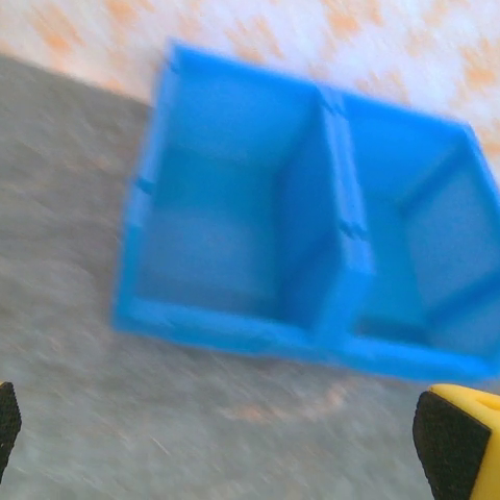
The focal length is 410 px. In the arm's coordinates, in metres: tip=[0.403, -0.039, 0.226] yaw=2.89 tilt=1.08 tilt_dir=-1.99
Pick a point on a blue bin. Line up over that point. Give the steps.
Blue bin: at (227, 323)
Where the gripper would land: (126, 485)
Offset right in the image ≈ 0.053 m
Offset up in the image ≈ 0.095 m
Image right, in the arm's axes = (cos(yaw), sin(yaw)) = (cos(2.89), sin(2.89)) = (-0.969, 0.249)
Image up, in the arm's axes = (-sin(yaw), cos(yaw)) = (-0.249, -0.969)
Move = offset right × image right + offset up × image up = 0.053 × (-0.969, 0.249) + 0.095 × (-0.249, -0.969) = (-0.075, -0.079) m
New position = tip + move = (0.403, -0.039) + (-0.075, -0.079) = (0.328, -0.118) m
Distance to move = √((-0.075)² + (-0.079)²) = 0.109 m
Already lined up (within 0.02 m)? 0.109 ≥ 0.02, so no
